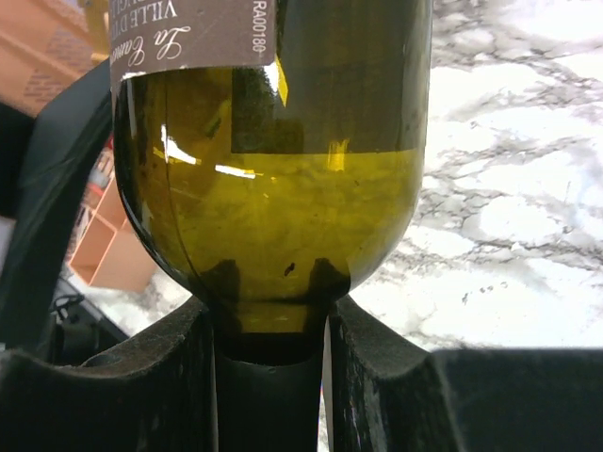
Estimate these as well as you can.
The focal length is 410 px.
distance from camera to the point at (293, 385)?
The point at (293, 385) sits about 4.0 inches away.
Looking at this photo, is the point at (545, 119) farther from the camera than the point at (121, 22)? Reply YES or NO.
YES
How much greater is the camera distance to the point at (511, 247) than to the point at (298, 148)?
It's 12.1 inches farther away.
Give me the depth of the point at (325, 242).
About 3.1 inches.
